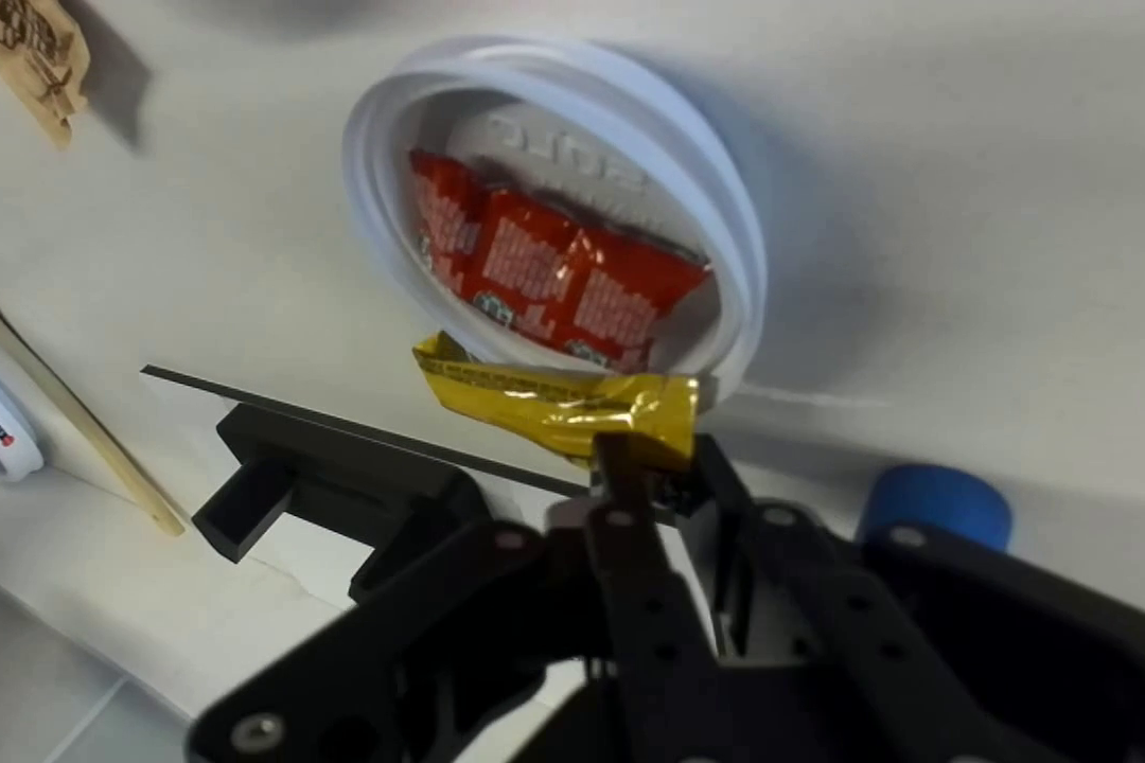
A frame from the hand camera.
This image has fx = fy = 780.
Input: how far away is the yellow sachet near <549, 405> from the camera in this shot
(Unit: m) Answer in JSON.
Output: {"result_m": 0.168}
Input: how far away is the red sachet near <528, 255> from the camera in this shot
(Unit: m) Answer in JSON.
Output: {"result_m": 0.164}
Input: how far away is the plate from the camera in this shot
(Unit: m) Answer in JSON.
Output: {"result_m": 0.142}
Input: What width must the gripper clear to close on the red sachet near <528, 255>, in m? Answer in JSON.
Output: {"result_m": 0.023}
